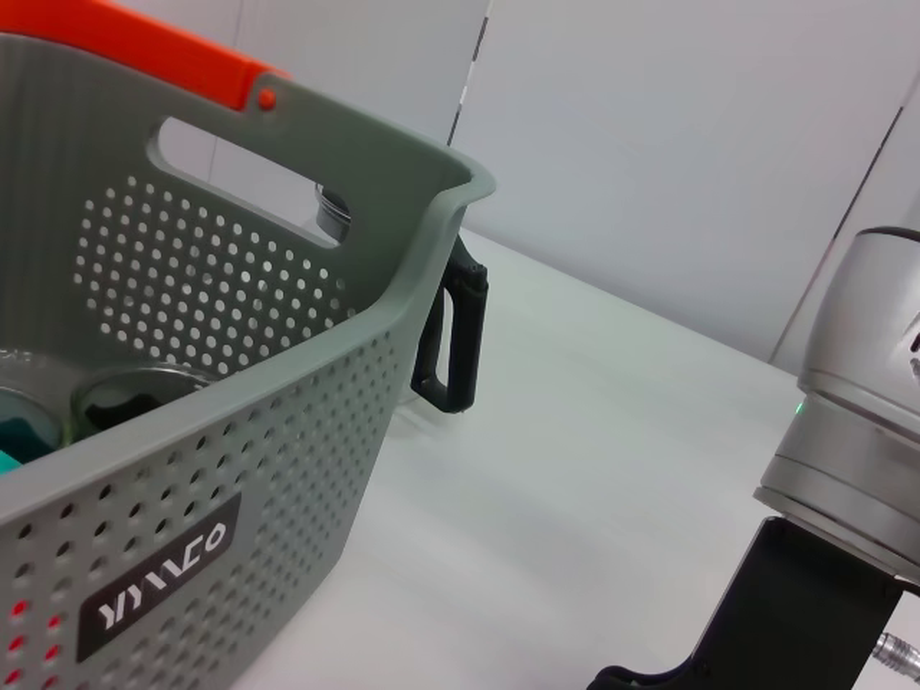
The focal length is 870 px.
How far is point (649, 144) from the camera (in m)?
0.875
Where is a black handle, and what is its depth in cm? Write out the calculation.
Location: (465, 281)
Endpoints: (440, 410), (461, 239)
Size in pixels = sqrt((461 - 440)^2 + (410 - 239)^2) = 172 px
Actual size: about 10.5 cm
Depth = focal length * actual size / size in pixels = 870 * 10.5 / 172 = 53.1 cm
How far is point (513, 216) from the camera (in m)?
0.946
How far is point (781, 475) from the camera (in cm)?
29.6
